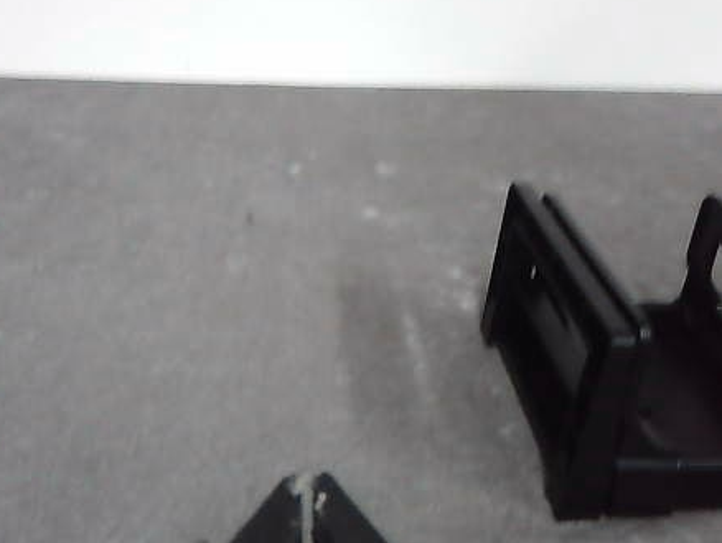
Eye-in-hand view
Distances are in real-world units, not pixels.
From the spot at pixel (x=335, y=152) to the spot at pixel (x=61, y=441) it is 0.34 m.
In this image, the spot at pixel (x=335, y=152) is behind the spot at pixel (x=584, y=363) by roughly 0.31 m.
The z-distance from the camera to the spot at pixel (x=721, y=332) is 0.34 m.
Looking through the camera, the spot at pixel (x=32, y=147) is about 0.55 m away.
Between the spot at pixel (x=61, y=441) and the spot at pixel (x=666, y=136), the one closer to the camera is the spot at pixel (x=61, y=441).
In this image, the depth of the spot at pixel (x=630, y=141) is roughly 0.62 m.
